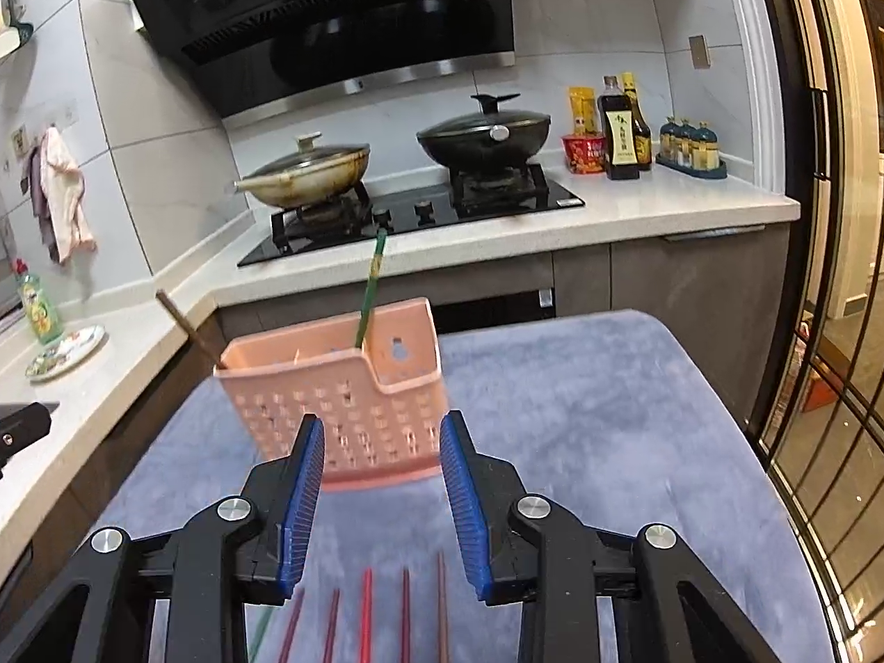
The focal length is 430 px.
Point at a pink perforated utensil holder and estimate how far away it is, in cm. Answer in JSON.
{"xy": [380, 398], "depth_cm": 33.7}
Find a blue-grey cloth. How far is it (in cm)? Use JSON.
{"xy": [604, 417], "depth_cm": 37.3}
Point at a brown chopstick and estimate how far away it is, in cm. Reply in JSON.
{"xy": [330, 633], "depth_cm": 25.2}
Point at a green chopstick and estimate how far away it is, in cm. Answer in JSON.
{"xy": [364, 319], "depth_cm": 36.7}
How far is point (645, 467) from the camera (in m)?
0.305
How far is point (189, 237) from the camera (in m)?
1.018
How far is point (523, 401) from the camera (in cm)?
43.0
